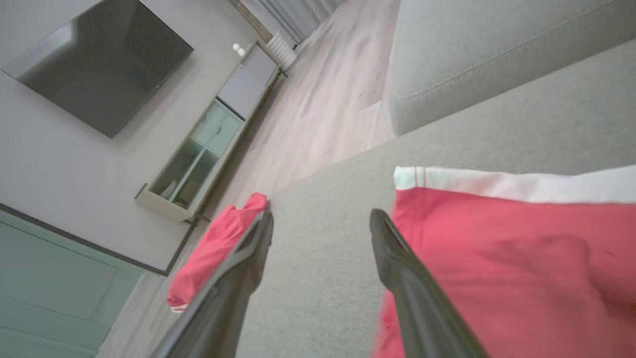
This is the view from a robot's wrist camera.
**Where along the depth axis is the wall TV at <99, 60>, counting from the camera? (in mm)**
1807 millimeters

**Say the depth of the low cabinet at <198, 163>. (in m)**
2.036 meters

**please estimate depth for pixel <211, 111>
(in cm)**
210.6 centimeters

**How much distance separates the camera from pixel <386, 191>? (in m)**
0.248 meters

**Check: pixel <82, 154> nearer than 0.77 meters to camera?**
No

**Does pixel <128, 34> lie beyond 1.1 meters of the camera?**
Yes

